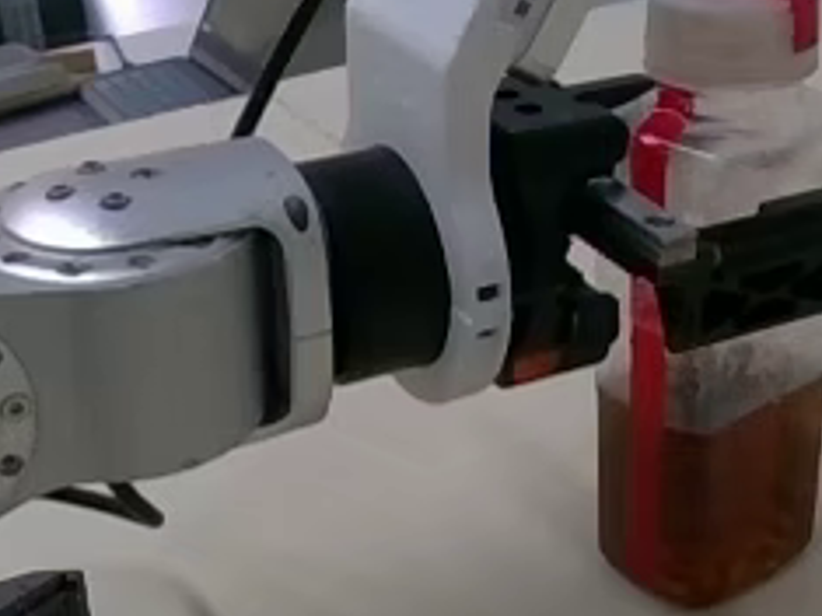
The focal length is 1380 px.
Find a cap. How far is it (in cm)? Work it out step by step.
Position in the image: (722, 26)
Edges: (648, 29), (816, 29)
Apparent size = 816 - 648 = 168 px
Physical size ~ 3.6 cm
Distance from the camera = focal length * physical size / apparent size = 1380 * 3.6 / 168 = 29.6 cm
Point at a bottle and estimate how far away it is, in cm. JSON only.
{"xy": [715, 432], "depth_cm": 33.4}
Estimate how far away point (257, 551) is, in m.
0.405
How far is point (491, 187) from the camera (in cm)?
27.8
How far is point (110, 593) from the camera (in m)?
0.393
